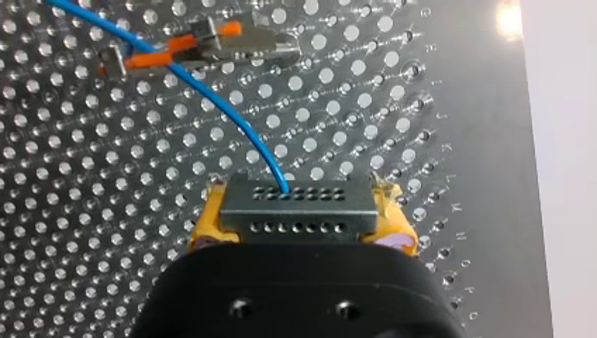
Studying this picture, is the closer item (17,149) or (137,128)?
(137,128)

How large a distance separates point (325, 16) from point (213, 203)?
168mm

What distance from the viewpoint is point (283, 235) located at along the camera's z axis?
0.118m

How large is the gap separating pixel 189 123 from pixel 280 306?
23.0 cm

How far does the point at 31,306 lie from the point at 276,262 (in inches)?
14.07

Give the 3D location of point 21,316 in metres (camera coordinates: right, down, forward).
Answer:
(-0.234, 0.121, 0.357)

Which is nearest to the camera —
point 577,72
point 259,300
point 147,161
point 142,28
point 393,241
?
point 259,300

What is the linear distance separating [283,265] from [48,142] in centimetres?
28.8

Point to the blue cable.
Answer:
[233,116]

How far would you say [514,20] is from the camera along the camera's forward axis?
9.37 inches

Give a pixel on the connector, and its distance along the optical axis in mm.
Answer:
(296, 211), 116 mm

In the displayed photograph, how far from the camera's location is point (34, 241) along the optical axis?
0.335 m

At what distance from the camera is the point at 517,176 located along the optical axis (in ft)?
0.857

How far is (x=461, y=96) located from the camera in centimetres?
25.4

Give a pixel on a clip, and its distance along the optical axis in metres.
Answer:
(211, 42), 0.105 metres

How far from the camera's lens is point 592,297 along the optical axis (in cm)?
28.1

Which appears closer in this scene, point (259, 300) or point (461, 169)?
point (259, 300)

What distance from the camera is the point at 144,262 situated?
32.2cm

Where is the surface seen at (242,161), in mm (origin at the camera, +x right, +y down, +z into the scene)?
(-37, -9, 287)

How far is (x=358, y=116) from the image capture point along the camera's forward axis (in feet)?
0.872
